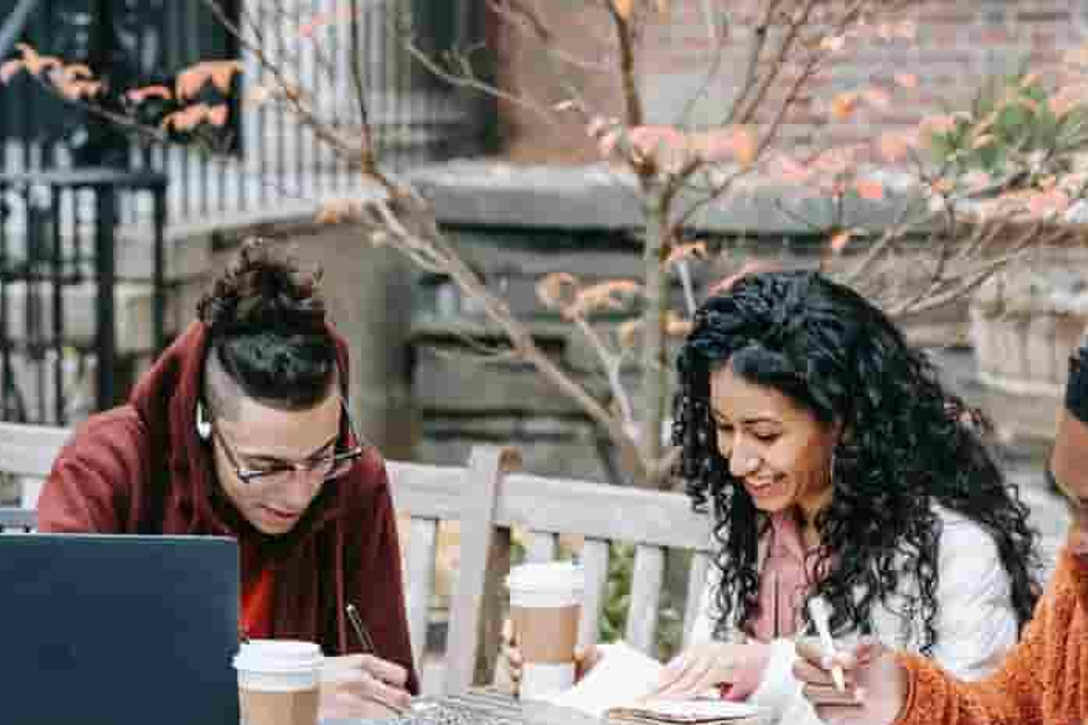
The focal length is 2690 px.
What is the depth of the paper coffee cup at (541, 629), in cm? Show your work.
Edges: (545, 561), (545, 698)
True size ~ 18.8 cm
Size in pixels = 698 - 561 = 137 px
Distance = focal length * true size / size in pixels = 2690 * 18.8 / 137 = 369.1 cm
